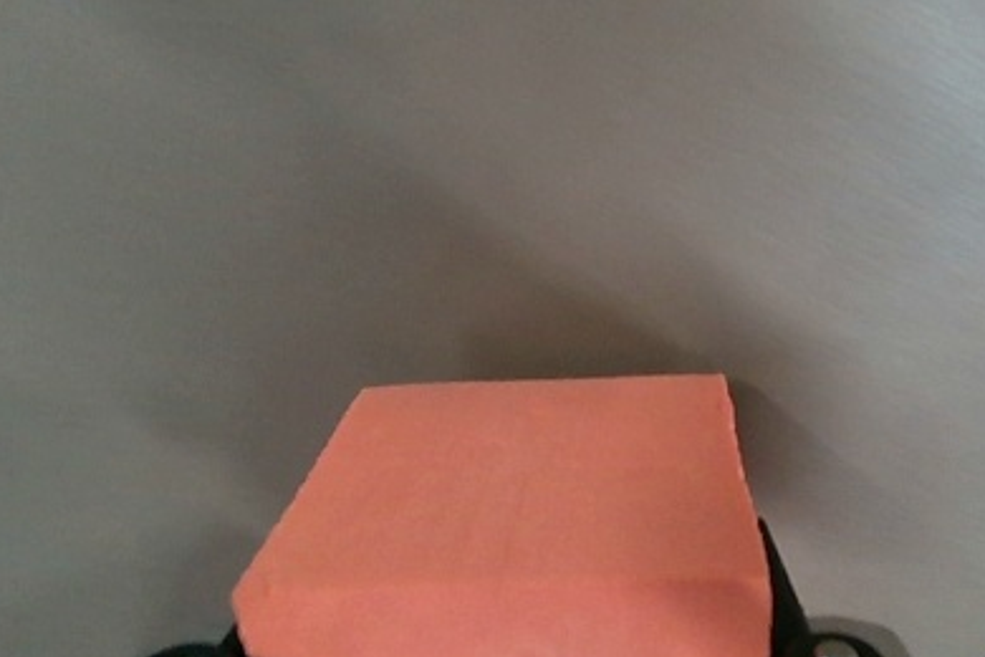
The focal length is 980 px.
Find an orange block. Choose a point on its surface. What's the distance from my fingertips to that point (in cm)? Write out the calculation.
Where the fingertips would meet: pixel (538, 559), depth ~ 16.4 cm
Orange block: pixel (503, 605), depth ~ 10.9 cm
Ahead = object depth - fingertip depth = 10.9 - 16.4 = -5.5 cm
Right of the fingertips ~ 0.0 cm
Down from the fingertips ~ -1.5 cm
Distance = sqrt(ahead**2 + right**2 + down**2) = sqrt((-5.5)**2 + 0.0**2 + (-1.5)**2) = 5.7 cm
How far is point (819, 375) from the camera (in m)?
0.17
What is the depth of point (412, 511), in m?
0.13
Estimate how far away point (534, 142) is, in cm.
16.6
